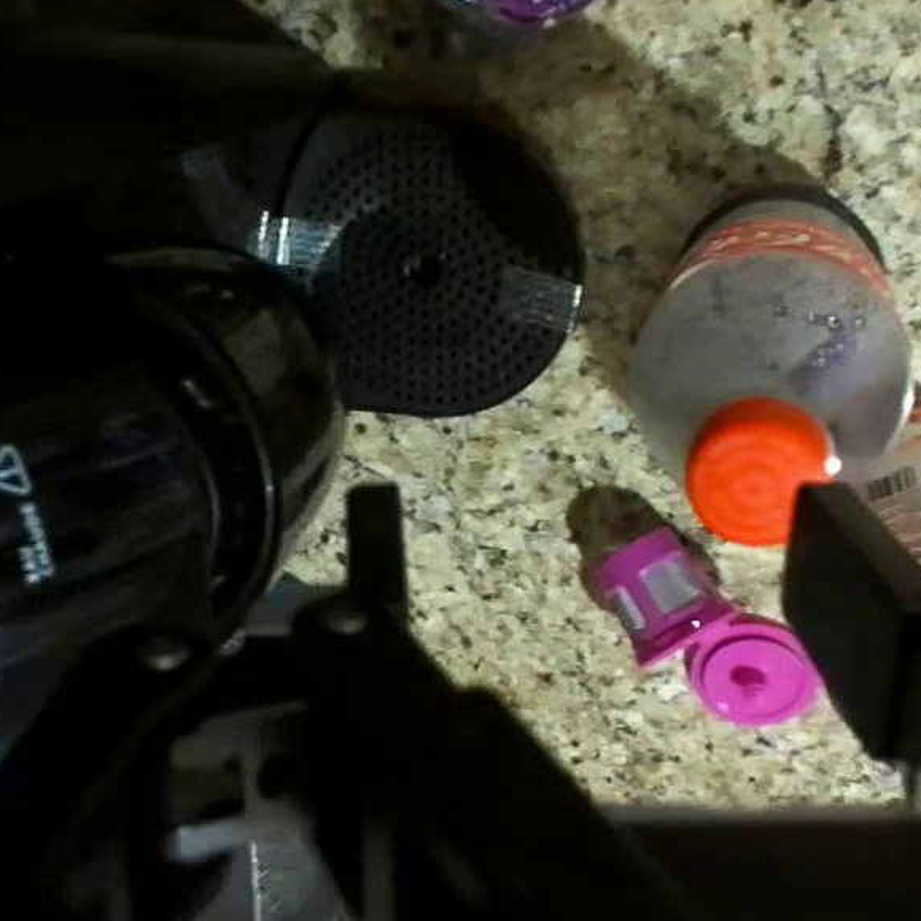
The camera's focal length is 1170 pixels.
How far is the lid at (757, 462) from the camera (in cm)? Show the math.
Actual size ≈ 3.2 cm
Opposite edges: (710, 531), (795, 408)
Size in the image = √((795 - 710)² + (531 - 408)²) = 150 px
Distance from the camera = focal length × actual size / size in the image = 1170 × 3.2 / 150 = 25.0 cm
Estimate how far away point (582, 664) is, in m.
0.54
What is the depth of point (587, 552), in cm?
51.5
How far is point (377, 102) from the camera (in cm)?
46.4
